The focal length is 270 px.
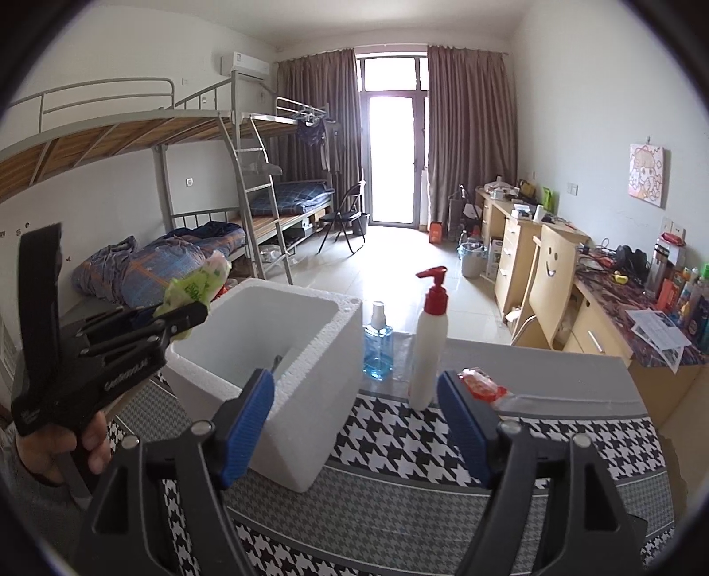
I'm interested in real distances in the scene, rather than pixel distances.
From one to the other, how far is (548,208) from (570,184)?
407 mm

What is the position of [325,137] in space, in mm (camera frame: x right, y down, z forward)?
(-367, -2053, 2922)

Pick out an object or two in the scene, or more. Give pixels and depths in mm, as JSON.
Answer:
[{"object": "desk", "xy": [421, 443], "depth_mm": 305}]

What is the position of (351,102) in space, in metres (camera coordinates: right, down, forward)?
(-0.045, -2.699, 2.951)

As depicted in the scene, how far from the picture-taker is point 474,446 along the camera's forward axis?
0.079 m

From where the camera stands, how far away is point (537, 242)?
110.8 centimetres

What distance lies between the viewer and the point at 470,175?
305.0 centimetres

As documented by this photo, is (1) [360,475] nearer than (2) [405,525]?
No

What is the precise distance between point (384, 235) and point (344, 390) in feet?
11.079

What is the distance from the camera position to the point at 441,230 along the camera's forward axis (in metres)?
3.178

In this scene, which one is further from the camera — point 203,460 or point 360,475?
point 360,475

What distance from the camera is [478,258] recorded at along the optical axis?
2343 mm

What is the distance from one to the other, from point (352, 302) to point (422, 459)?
21.0 cm

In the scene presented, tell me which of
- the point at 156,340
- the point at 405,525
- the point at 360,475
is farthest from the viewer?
the point at 360,475

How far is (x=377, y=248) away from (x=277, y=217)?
139.8 cm

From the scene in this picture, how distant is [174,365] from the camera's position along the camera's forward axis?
0.206 meters

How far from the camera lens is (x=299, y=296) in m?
0.316

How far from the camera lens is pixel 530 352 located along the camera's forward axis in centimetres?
43.2
